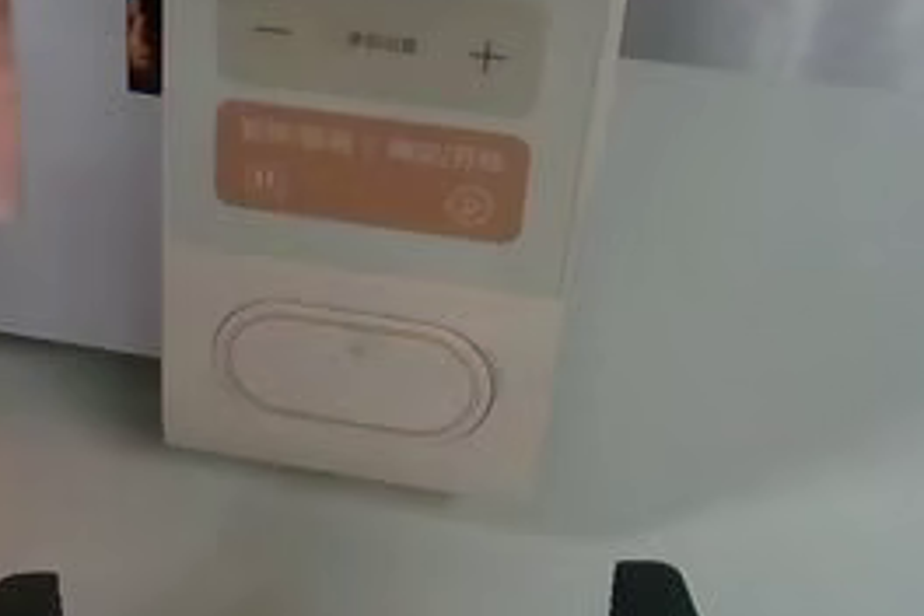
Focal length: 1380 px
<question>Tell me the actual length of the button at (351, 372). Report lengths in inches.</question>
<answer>2.2 inches</answer>
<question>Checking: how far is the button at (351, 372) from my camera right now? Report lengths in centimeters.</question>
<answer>28.1 centimeters</answer>
